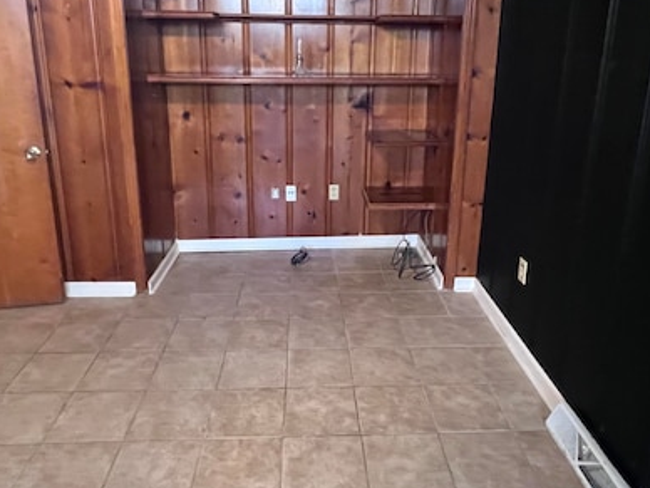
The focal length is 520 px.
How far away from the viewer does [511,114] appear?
2.52 meters

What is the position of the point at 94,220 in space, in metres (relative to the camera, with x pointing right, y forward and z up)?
(-1.31, 2.98, 0.15)

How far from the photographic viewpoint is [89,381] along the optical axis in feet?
7.82

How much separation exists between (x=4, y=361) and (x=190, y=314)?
0.87 meters

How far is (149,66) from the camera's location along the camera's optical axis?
3.05m

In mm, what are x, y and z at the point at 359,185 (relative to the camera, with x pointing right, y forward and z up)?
(252, 3693, 436)

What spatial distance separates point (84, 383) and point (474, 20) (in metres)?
2.59

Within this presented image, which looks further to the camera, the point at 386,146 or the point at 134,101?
the point at 386,146

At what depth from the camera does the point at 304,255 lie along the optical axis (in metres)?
3.64

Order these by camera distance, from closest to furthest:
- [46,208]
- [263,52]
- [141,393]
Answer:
1. [141,393]
2. [46,208]
3. [263,52]

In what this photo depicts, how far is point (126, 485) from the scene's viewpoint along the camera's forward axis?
184cm

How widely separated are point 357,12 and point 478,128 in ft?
3.77

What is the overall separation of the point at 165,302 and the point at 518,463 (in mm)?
2032

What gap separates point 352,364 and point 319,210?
1.52 m

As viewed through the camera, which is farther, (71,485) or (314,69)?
(314,69)

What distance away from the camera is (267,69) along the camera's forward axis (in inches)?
132

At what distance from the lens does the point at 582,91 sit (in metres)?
1.86

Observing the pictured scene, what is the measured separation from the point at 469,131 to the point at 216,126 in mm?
1695

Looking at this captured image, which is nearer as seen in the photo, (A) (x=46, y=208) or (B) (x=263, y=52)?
(A) (x=46, y=208)

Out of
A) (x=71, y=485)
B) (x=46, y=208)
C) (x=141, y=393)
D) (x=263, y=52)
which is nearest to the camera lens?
(x=71, y=485)

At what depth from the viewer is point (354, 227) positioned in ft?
12.6

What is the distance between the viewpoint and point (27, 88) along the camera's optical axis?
8.45 feet

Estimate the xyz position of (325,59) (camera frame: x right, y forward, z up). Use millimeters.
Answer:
(8, 3341, 1241)
